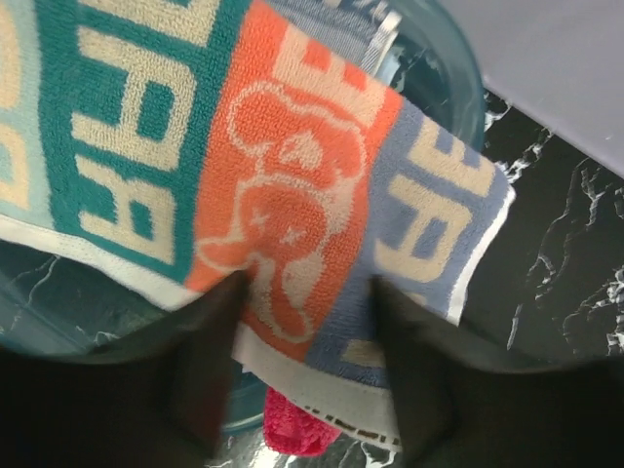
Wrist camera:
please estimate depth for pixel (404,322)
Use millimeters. 100
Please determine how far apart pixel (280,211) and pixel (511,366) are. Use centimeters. 8.2
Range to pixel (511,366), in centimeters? 6.5
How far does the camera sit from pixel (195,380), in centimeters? 8.9
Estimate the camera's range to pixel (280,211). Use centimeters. 12.6
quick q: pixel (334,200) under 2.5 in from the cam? Nope
